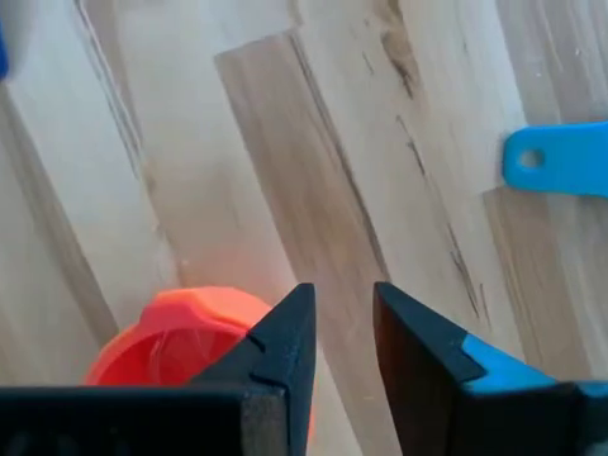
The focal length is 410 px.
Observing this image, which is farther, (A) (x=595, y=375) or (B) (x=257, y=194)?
(A) (x=595, y=375)

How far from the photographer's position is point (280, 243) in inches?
7.81

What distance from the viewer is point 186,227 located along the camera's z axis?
0.636ft

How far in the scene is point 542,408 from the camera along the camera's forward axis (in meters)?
0.041

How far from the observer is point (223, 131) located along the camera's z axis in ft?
0.621

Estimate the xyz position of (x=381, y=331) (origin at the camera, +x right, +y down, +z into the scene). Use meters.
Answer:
(0.018, 0.024, 0.094)

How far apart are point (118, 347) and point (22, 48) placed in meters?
0.136

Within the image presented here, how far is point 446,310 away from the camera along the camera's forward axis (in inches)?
8.25

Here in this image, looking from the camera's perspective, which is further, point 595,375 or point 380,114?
point 595,375

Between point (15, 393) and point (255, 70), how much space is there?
0.571ft

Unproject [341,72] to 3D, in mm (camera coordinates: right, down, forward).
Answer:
(17, -72, 190)

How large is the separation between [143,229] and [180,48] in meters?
0.084

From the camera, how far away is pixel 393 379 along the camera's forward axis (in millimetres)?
87

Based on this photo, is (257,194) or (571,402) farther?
(257,194)

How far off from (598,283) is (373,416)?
0.455 feet

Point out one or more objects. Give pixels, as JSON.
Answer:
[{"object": "red-orange cup", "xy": [181, 336]}]

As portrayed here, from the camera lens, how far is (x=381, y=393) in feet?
0.700

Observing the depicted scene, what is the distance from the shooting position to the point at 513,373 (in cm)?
6.1
